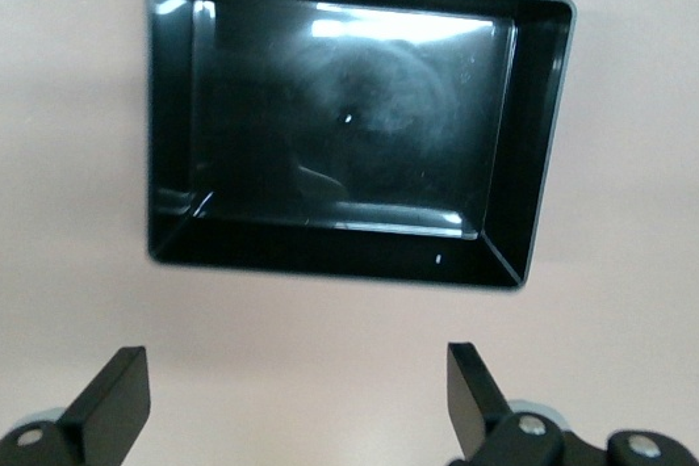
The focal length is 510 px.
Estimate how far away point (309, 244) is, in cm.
48.5
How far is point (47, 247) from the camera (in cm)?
53.4
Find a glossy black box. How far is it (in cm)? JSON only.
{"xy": [350, 127], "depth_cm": 50.4}
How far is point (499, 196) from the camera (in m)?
0.486
